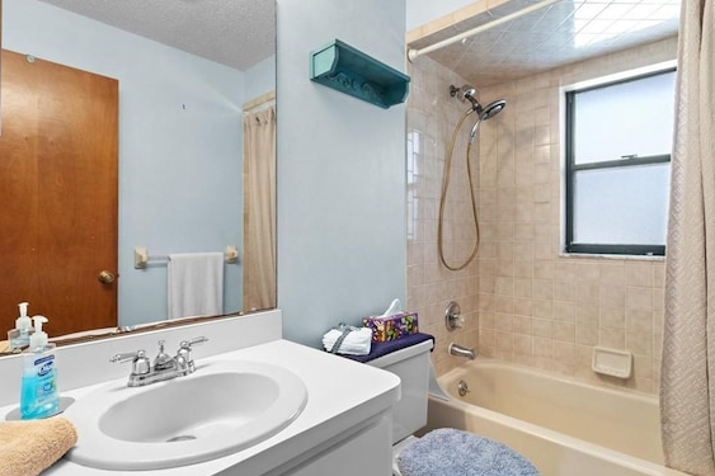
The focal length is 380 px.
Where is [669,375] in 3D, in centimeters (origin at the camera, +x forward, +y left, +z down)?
(122, -101, 44)

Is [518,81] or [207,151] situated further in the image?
[518,81]

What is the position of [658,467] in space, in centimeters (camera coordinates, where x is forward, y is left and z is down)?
(123, -97, 74)

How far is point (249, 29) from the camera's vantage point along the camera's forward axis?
1213 mm

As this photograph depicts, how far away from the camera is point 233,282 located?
1186 millimetres

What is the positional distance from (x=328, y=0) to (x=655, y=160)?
69.6 inches

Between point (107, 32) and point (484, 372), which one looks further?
point (484, 372)

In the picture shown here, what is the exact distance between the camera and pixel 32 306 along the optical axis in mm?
848

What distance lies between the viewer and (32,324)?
839 millimetres

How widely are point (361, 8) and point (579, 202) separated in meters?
1.58

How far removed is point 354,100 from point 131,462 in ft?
4.47

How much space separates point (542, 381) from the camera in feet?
6.86

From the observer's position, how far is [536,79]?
2155 mm

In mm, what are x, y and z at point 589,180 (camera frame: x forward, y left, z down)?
(2105, -1306, -322)

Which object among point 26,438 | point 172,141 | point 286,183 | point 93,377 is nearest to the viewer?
point 26,438

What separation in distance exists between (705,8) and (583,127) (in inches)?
39.0

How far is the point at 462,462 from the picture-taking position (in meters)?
1.11

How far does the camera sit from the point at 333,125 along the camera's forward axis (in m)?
1.45

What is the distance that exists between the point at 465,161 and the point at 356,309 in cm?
122

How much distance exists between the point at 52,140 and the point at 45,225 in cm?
20

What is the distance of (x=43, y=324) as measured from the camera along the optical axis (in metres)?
0.86

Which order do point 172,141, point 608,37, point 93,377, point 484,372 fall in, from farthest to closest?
1. point 484,372
2. point 608,37
3. point 172,141
4. point 93,377

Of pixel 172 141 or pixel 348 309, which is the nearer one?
pixel 172 141
